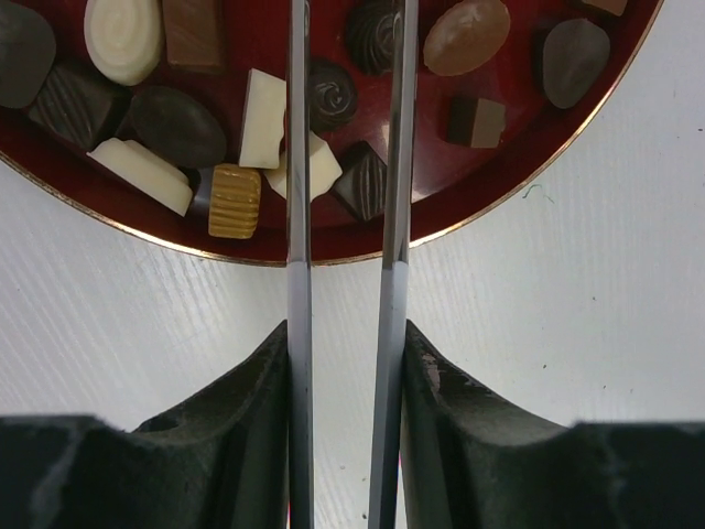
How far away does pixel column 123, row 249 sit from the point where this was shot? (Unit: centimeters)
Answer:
approx. 20.9 centimeters
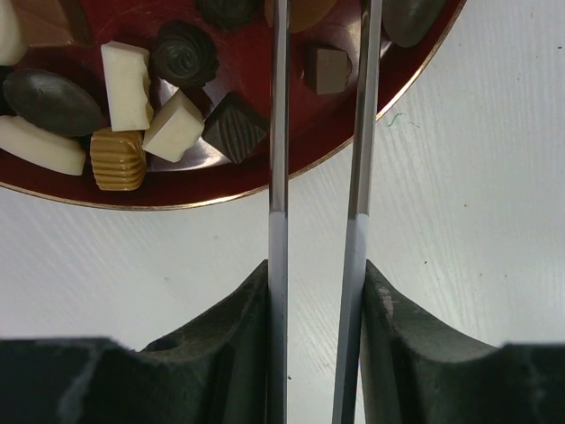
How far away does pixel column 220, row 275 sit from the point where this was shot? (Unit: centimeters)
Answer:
approx. 25.1 centimeters
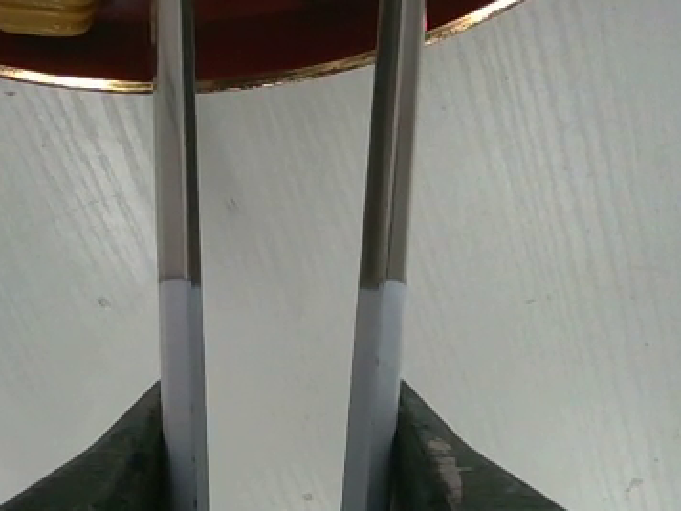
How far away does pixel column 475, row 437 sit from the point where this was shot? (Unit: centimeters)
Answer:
approx. 24.6 centimeters
